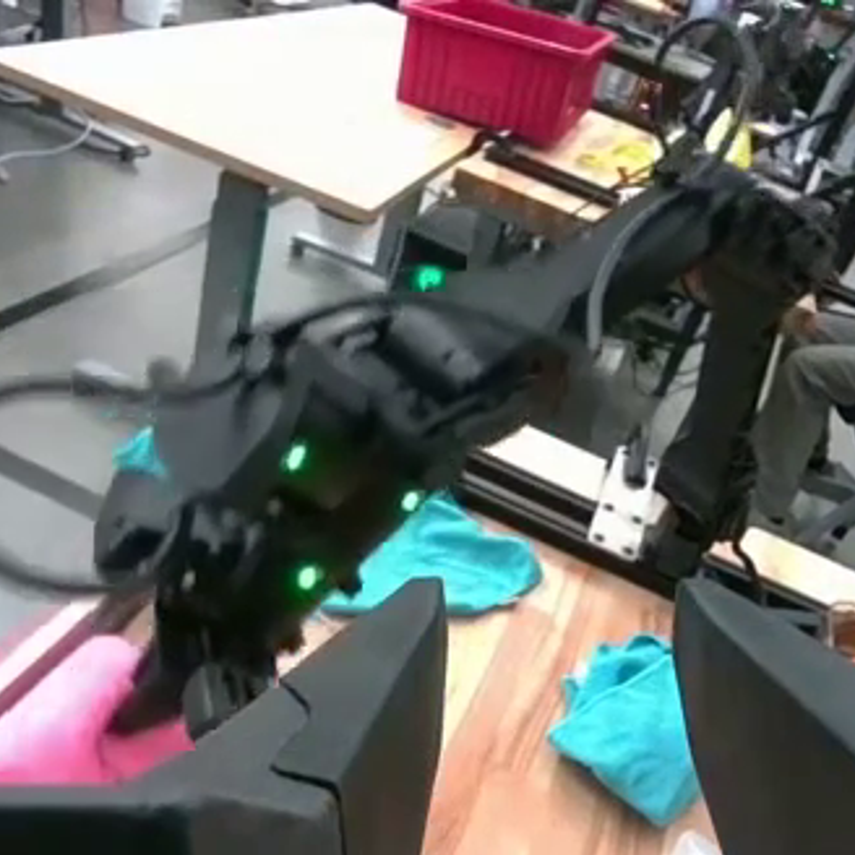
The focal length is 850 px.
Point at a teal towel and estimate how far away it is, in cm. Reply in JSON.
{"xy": [619, 733], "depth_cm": 60.5}
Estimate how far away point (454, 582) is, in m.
0.73
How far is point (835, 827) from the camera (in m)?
0.07
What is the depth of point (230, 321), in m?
1.86
